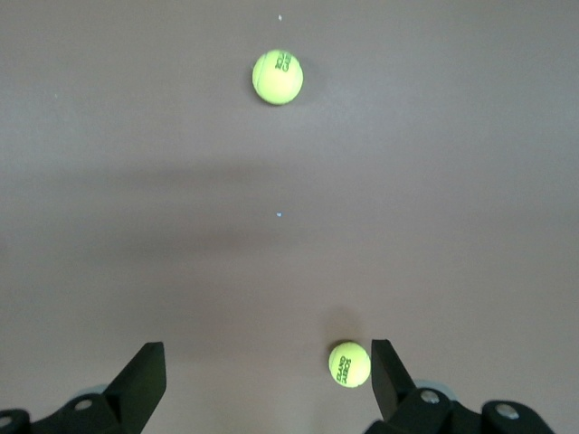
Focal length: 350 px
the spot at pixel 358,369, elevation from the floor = 6.0 cm
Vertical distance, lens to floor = 53.9 cm
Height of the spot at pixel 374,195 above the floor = 0.0 cm
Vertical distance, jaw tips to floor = 39.3 cm
